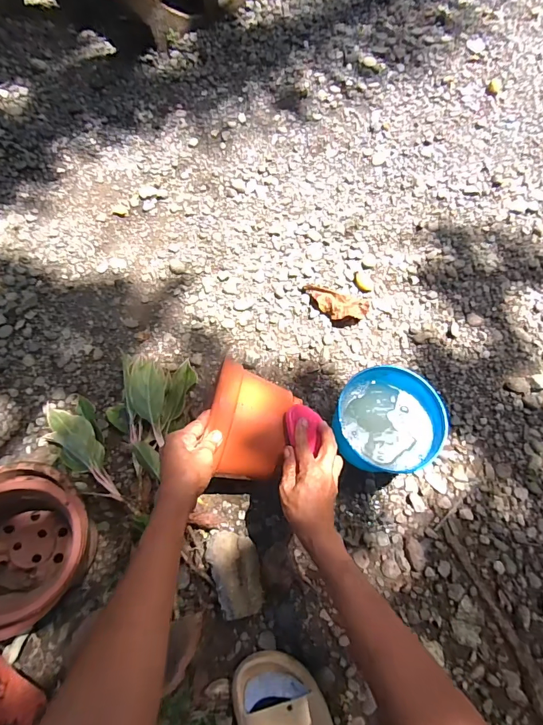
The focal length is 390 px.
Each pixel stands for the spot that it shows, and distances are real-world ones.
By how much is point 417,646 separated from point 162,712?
393 millimetres

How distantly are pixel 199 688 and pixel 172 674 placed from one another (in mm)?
67

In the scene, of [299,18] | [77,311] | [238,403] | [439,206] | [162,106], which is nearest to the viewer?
[238,403]

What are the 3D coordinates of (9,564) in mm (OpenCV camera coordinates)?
(-360, 278, 540)

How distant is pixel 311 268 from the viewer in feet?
2.806

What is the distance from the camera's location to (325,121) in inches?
41.79

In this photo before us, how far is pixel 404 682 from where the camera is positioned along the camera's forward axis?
13.35 inches

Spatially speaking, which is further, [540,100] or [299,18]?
[299,18]

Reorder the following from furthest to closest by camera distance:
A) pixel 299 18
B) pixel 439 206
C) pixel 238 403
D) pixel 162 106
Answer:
pixel 299 18
pixel 162 106
pixel 439 206
pixel 238 403

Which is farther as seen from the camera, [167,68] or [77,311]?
[167,68]

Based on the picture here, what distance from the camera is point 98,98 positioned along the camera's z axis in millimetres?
1094

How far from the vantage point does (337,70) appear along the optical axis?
1156 millimetres

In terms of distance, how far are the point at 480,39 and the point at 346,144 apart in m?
0.657

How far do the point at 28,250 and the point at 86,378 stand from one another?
36.5cm

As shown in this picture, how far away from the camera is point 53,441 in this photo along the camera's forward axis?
2.212ft

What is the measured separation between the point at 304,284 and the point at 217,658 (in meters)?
0.662

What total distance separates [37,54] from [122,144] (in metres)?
0.452

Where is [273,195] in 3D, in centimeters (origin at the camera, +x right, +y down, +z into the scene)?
(0.5, -40.6, 95.4)

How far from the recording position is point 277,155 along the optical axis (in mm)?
1014

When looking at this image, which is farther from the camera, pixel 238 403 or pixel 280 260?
pixel 280 260

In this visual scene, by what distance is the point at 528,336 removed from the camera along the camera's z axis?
2.569 feet

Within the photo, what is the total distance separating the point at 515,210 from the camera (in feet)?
3.038

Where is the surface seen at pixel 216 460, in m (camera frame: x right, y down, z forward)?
(-0.074, 0.133, 0.530)
